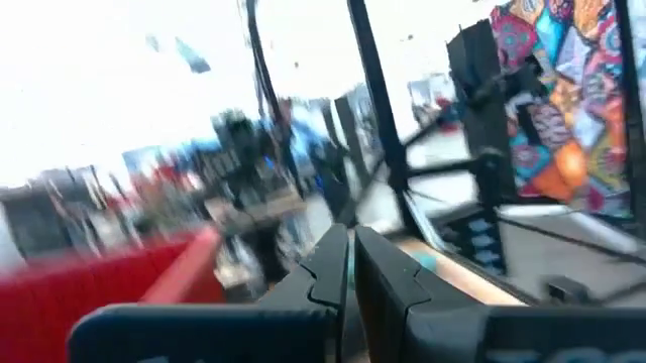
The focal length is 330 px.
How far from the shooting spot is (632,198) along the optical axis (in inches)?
68.61

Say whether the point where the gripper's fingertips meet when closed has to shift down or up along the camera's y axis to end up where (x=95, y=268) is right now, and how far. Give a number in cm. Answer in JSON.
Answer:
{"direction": "down", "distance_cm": 12.4}

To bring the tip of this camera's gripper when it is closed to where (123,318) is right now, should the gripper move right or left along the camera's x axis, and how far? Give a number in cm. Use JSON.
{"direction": "left", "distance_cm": 3.2}

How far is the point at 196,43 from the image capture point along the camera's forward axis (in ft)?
13.457

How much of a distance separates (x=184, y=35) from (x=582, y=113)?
13.760 feet

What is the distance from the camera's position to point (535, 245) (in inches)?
84.86

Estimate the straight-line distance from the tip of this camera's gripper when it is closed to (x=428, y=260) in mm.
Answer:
567

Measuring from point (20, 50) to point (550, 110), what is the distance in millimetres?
5251

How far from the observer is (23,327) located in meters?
0.536

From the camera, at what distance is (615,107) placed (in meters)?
1.712

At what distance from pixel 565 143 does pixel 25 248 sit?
6282mm

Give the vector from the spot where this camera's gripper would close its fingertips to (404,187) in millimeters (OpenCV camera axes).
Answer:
(184, -13, 696)

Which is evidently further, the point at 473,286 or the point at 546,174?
the point at 546,174

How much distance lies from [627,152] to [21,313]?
7.969 feet

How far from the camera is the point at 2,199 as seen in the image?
4349 mm

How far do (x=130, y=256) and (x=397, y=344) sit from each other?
2.005 feet

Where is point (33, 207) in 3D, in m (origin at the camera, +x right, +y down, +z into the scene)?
(-4.013, 0.314, 4.446)

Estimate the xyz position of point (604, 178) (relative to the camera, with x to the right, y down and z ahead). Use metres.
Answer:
(1.622, -0.032, 1.881)

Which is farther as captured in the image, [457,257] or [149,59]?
[149,59]

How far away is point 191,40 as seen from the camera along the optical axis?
408.6cm

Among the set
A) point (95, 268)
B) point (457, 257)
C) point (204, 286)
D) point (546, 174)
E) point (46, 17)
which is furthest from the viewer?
point (46, 17)

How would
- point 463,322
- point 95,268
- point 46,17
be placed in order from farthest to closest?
point 46,17 > point 95,268 > point 463,322

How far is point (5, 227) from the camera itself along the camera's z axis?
172.76 inches

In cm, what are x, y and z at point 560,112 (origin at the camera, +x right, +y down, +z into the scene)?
(151.3, -46.4, 208.0)

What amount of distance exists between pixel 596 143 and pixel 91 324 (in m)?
2.432

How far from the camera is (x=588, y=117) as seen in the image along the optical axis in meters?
1.866

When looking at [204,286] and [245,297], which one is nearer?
[204,286]
